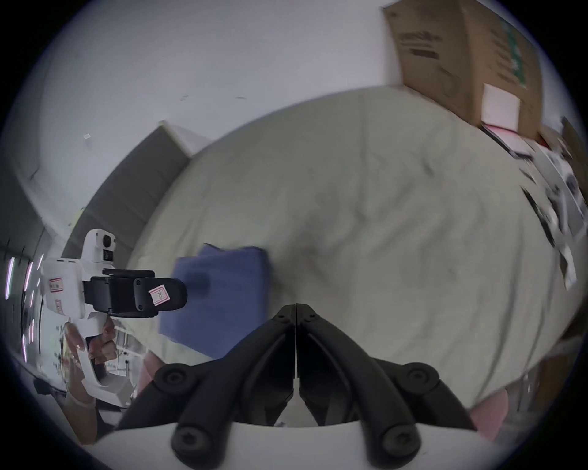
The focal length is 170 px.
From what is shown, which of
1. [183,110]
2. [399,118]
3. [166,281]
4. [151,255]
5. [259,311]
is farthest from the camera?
[183,110]

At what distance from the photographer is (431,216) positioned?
0.208m

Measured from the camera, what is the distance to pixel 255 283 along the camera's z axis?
0.215 metres

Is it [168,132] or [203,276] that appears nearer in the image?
[203,276]

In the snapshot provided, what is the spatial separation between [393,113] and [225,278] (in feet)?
2.085

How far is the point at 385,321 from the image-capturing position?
16.8 centimetres

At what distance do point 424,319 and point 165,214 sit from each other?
0.875 meters

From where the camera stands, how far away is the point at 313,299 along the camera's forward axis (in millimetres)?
216

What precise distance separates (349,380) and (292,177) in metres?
0.381

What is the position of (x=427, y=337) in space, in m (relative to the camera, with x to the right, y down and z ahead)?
(0.151, 0.116, 0.135)

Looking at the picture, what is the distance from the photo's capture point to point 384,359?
0.471ft

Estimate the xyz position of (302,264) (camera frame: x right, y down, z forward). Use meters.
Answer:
(0.012, 0.043, 0.250)

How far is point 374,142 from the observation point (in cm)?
34.7

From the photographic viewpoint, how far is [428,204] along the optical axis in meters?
0.218

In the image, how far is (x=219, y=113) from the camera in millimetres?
858

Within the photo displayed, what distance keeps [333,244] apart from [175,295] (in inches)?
8.41

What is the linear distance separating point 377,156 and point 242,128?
0.869 m

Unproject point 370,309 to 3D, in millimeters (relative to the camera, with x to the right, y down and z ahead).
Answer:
(91, 88, 183)

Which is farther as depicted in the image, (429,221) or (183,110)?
(183,110)

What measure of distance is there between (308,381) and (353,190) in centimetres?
28.6

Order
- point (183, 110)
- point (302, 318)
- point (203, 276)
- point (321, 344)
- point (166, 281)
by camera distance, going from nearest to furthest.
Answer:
point (321, 344)
point (302, 318)
point (166, 281)
point (203, 276)
point (183, 110)

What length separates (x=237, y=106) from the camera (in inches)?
32.72

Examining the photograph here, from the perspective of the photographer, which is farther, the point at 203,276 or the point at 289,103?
the point at 289,103
